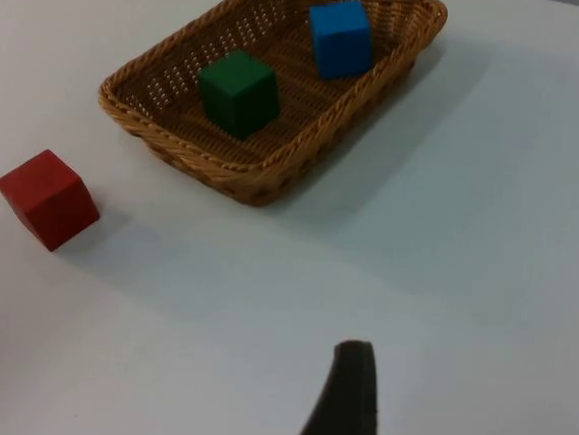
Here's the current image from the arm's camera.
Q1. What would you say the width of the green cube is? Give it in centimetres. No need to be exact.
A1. 7 centimeters

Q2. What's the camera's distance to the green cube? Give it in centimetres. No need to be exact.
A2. 52 centimeters

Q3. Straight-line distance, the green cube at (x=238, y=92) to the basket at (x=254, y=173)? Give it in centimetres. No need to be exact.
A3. 10 centimeters

